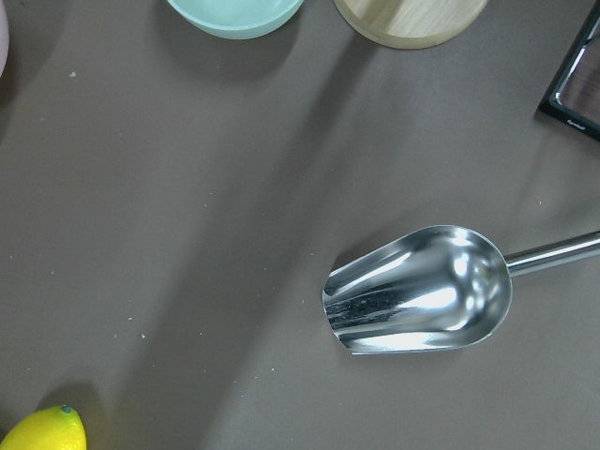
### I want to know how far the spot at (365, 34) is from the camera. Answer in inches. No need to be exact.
In camera coordinates, the spot at (365, 34) has a depth of 15 inches.

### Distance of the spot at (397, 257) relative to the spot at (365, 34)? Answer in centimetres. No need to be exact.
Taking depth into account, the spot at (365, 34) and the spot at (397, 257) are 20 centimetres apart.

